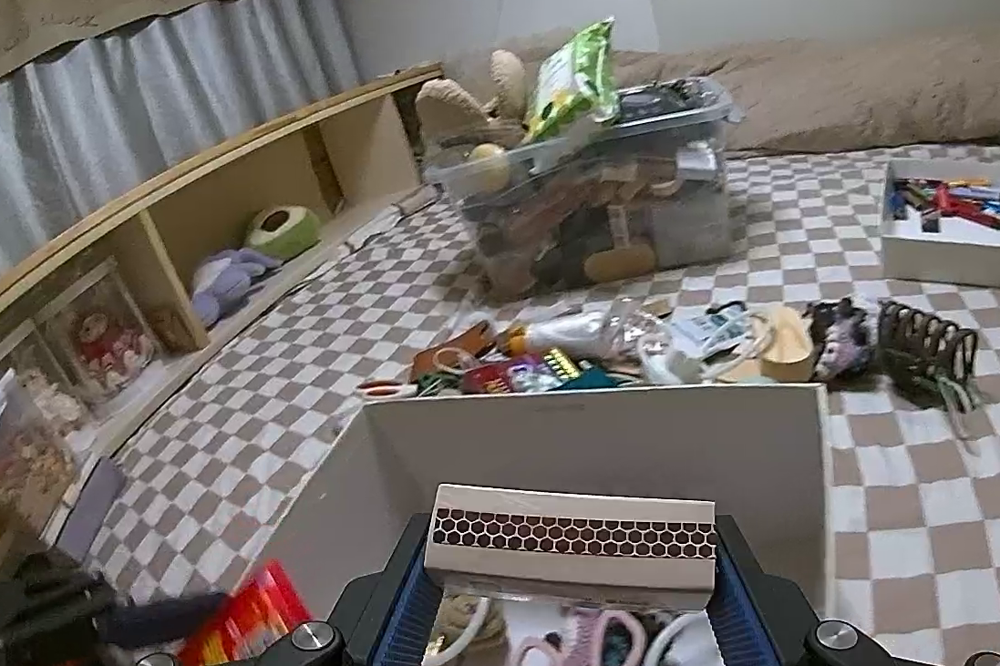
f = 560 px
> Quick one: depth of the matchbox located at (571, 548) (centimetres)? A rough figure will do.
11 centimetres
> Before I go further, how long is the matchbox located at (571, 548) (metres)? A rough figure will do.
0.06 metres
